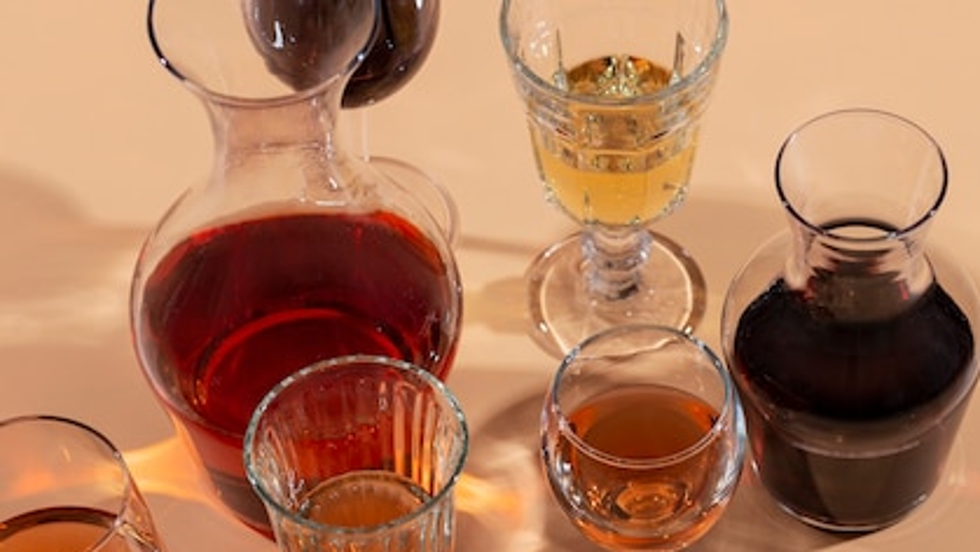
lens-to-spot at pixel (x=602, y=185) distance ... 107.0 cm
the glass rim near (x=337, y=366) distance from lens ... 99.8 cm
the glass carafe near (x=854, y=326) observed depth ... 102.1 cm
